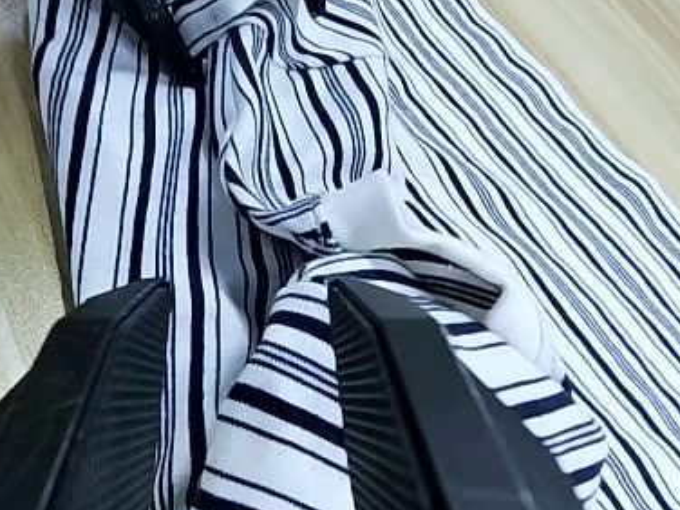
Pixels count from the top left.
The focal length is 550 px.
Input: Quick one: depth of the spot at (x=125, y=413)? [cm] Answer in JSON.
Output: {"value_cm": 6.9}
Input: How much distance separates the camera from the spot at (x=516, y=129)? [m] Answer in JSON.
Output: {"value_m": 0.262}
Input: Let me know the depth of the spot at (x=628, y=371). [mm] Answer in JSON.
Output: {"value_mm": 218}
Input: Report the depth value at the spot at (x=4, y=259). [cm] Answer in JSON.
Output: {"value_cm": 14.8}
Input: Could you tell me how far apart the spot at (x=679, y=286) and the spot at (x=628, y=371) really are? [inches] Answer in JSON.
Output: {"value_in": 2.2}
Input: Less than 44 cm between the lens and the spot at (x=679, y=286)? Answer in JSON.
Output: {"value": true}
